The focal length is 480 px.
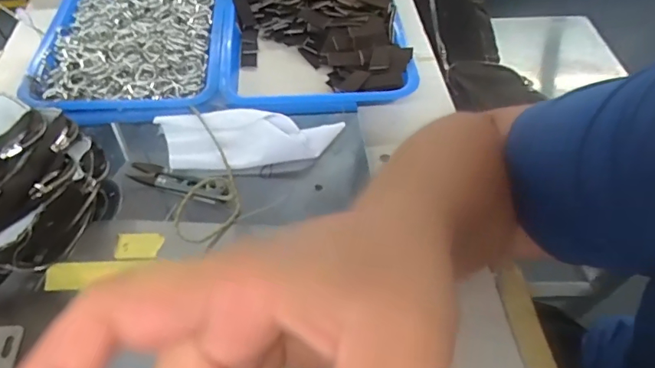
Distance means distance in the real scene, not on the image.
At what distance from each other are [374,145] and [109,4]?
0.41 meters

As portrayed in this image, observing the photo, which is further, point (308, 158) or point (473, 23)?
point (473, 23)

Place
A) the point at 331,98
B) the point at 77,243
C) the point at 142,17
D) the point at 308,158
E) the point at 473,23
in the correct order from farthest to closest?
the point at 473,23 > the point at 142,17 > the point at 331,98 > the point at 308,158 > the point at 77,243

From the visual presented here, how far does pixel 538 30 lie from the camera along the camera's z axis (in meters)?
1.10

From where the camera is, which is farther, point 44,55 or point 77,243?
point 44,55

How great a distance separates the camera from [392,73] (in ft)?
1.82

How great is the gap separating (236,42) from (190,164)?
220 millimetres

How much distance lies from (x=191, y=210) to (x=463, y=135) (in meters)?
0.24

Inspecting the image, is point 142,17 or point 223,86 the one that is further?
point 142,17

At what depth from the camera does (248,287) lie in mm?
138

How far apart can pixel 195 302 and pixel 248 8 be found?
22.78 inches

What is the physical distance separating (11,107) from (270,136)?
0.24 m

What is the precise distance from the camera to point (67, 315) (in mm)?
122

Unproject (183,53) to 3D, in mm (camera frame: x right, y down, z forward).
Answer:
(-177, -161, 574)

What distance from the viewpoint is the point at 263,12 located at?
638 mm

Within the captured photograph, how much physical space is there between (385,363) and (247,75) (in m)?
0.49

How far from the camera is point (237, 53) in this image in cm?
59.2

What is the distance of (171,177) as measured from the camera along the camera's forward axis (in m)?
0.45

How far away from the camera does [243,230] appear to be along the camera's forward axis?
41.6 centimetres

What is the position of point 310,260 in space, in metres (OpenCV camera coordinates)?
(-0.006, 0.025, 0.154)

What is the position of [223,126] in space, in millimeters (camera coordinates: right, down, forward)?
(-109, -60, 491)

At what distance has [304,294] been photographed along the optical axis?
14.2 cm

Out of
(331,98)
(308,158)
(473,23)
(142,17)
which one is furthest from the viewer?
(473,23)
